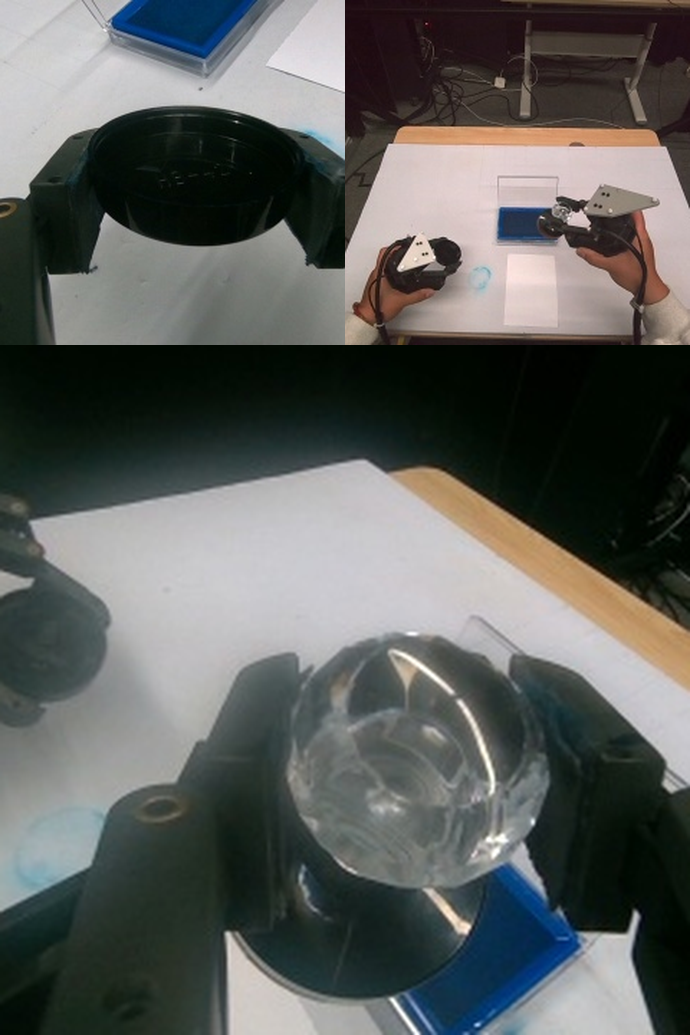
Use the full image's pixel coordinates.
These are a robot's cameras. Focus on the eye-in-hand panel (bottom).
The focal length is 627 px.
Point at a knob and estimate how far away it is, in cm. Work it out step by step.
Pixel: (412, 757)
Edges: (417, 637), (417, 887)
Apparent size = 887 - 637 = 250 px
Real size ≈ 3.5 cm
Distance = focal length * real size / apparent size = 627 * 3.5 / 250 = 8.8 cm
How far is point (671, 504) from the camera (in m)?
1.766
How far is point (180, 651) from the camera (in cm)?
39.7
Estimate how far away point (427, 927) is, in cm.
10.4
